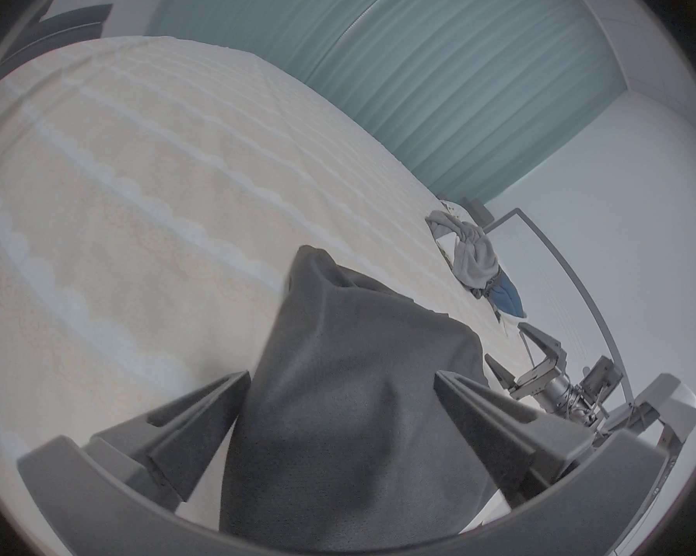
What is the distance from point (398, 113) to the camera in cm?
109.8

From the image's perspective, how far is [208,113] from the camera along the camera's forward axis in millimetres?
167

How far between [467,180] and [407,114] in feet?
2.317

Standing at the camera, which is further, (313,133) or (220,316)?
(313,133)

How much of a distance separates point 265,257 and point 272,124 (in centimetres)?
25.5

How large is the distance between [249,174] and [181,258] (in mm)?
112

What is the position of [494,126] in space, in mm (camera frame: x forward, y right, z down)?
(1041, 1062, -1086)

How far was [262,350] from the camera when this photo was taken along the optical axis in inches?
3.89

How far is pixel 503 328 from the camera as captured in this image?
0.598 metres

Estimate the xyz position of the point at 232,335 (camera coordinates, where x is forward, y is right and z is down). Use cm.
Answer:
(9.3, -5.9, 3.0)

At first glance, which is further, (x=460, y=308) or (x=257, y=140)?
(x=460, y=308)

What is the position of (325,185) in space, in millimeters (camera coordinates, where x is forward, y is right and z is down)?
(245, -29, -119)

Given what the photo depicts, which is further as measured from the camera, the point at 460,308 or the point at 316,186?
the point at 460,308

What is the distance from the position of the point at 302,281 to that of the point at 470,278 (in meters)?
0.455

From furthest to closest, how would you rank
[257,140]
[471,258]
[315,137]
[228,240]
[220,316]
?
[471,258] > [315,137] > [257,140] > [228,240] > [220,316]

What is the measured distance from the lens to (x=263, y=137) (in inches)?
8.43

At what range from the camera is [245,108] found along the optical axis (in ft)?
0.746

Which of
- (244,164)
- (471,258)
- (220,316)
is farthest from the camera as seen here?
(471,258)

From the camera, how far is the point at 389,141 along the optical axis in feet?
4.066

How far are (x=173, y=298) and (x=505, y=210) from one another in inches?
75.98

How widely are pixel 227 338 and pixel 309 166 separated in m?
0.243

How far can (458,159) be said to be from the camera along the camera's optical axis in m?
1.281

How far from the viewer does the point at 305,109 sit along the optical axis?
1.407 ft
